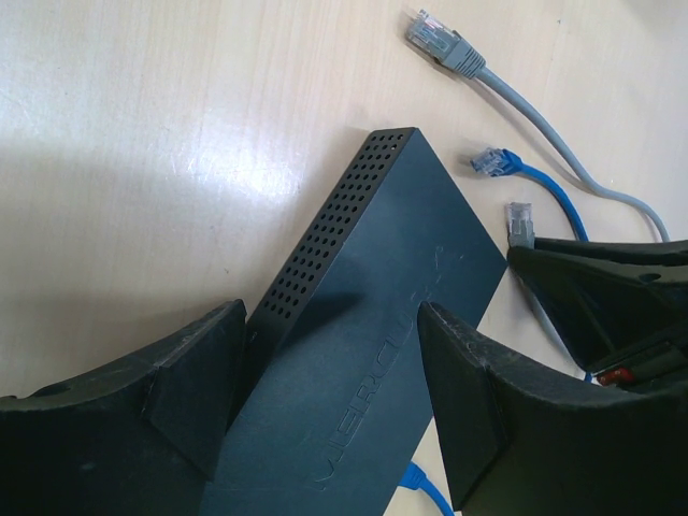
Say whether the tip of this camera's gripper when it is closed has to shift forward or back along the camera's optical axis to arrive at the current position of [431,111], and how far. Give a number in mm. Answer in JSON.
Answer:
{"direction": "forward", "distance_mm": 48}

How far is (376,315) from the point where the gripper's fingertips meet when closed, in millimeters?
22

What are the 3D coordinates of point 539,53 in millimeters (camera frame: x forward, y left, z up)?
(249, -115, 126)

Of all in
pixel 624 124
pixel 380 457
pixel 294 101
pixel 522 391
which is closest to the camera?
pixel 522 391

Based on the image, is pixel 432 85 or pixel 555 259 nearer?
pixel 432 85

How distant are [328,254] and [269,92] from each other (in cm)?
6.0

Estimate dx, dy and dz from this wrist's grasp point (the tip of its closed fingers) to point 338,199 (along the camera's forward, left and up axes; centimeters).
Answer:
(1.3, -0.2, 4.1)

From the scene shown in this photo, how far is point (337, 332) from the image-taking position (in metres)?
0.15

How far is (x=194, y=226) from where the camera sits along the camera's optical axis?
13.7 cm

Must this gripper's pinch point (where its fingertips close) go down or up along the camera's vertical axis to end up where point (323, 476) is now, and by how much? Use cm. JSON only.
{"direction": "down", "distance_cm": 6.5}

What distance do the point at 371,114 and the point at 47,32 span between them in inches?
4.36

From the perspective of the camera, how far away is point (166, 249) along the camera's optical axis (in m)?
0.13

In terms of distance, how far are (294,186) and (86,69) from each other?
2.83 inches

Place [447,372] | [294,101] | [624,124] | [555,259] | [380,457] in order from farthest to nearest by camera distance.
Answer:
[624,124], [555,259], [380,457], [294,101], [447,372]

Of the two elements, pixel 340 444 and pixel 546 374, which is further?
pixel 340 444

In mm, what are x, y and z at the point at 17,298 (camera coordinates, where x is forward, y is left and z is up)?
(110, 87, -9)

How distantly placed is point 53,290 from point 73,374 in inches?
1.01

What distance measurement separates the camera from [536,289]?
0.843 feet

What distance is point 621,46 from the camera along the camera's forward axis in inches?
12.61

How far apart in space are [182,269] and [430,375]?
0.09m

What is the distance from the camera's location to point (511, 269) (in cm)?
26.8

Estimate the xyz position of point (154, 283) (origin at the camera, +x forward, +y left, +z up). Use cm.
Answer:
(13.2, 6.1, -0.6)

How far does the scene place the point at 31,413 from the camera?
0.05 meters

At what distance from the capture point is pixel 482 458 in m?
0.08

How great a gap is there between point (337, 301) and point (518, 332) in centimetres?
18.7

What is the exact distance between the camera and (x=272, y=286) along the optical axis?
15.7cm

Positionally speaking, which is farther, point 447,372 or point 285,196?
point 285,196
